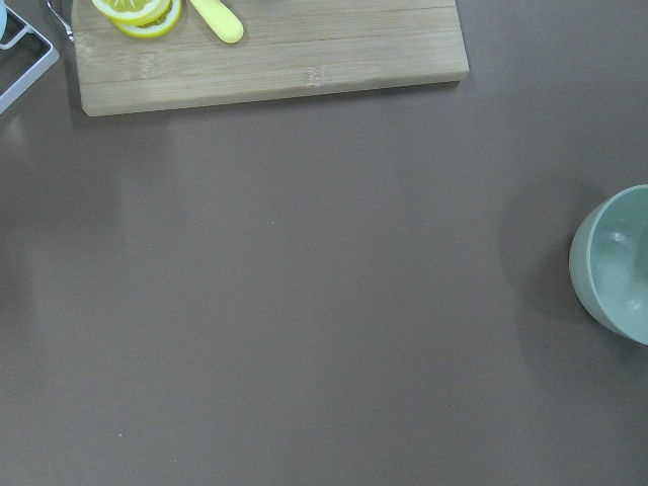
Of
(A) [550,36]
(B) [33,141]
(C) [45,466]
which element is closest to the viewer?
(C) [45,466]

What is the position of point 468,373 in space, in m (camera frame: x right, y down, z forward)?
(0.124, 0.110, 0.406)

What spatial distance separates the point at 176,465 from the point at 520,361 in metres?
0.30

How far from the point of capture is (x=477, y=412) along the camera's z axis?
1.322 feet

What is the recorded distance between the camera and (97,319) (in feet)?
1.19

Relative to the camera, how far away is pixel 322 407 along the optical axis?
0.38 m

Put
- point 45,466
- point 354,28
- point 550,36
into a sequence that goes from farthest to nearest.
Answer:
point 550,36 → point 354,28 → point 45,466

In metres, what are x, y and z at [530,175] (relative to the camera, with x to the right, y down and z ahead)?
(0.191, -0.065, 0.438)

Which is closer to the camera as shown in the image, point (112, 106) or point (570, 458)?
point (112, 106)

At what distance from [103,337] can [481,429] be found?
0.32 m

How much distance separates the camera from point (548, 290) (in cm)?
42.7

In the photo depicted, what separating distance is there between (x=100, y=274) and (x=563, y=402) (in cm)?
40.6

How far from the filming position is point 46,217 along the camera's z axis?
0.36 meters

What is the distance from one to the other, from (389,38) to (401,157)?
0.338 feet

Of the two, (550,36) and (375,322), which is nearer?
(375,322)

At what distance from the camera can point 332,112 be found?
413 mm

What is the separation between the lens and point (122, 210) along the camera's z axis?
0.37 metres

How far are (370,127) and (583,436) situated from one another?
33.4 cm

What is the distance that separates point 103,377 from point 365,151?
279 millimetres

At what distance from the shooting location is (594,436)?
418 millimetres

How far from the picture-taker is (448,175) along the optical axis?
1.392 ft

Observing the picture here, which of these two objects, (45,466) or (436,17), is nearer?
(45,466)

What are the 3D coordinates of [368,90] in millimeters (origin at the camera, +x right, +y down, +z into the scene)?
(39, -139, 421)
